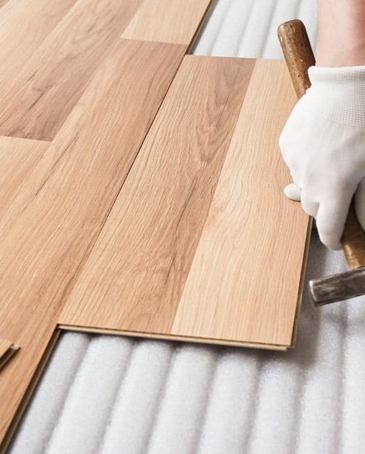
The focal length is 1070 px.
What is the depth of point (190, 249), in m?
1.049
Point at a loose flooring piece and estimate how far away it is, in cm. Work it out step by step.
Pixel: (202, 217)
Edge pixels: (165, 336), (252, 61)
Apparent size = sqrt((252 - 165)**2 + (336 - 61)**2) = 288 px
Real size ~ 29.0 cm
Depth = focal length * real size / apparent size = 1070 * 29.0 / 288 = 107.7 cm
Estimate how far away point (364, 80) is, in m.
0.941
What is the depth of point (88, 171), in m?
1.174
